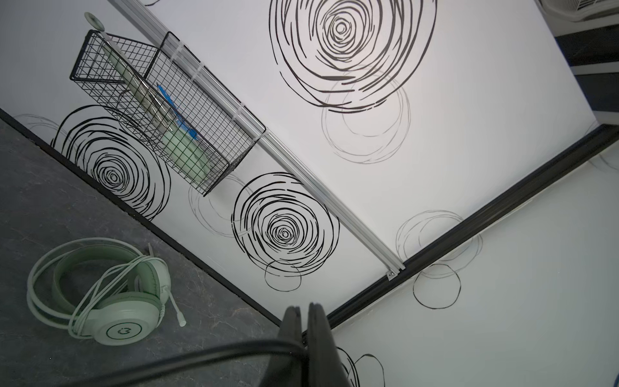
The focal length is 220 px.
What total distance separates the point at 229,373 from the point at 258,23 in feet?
2.451

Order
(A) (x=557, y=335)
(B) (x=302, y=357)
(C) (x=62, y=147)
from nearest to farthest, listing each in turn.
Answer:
(B) (x=302, y=357), (A) (x=557, y=335), (C) (x=62, y=147)

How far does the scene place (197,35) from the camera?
0.468 meters

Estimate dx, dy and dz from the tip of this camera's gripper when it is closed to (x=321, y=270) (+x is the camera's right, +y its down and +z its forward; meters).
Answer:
(0.061, 0.177, 0.578)

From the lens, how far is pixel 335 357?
64mm

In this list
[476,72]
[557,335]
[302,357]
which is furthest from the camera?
[476,72]

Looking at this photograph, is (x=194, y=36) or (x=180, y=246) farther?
(x=180, y=246)

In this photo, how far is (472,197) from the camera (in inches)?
21.47

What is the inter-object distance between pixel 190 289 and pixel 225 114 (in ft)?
1.447

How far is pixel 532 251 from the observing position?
0.437 metres

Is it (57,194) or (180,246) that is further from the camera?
(180,246)

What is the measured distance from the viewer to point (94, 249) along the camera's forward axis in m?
0.445

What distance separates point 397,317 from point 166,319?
0.570 metres

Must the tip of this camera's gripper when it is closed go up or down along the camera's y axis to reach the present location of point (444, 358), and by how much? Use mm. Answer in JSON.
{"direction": "down", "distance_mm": 262}

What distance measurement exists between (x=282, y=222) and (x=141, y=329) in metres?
0.366

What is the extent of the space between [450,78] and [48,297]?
0.849 meters

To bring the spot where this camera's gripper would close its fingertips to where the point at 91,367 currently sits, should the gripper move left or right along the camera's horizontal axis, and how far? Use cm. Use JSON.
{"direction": "left", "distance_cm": 36.4}

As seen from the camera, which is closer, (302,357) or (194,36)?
(302,357)

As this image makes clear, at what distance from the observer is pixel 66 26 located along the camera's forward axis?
49.3cm

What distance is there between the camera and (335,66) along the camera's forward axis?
1.522 feet

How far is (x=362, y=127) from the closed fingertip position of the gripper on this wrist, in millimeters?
476

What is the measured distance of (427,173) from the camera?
53.2cm

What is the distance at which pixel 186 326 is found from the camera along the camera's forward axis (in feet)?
1.704

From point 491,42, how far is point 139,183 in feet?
2.939

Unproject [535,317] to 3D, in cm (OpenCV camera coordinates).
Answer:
(40.4, 20.2, 37.2)

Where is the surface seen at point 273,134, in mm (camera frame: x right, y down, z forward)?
(-71, -132, 525)

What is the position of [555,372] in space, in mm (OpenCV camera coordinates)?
(375, 250, 320)
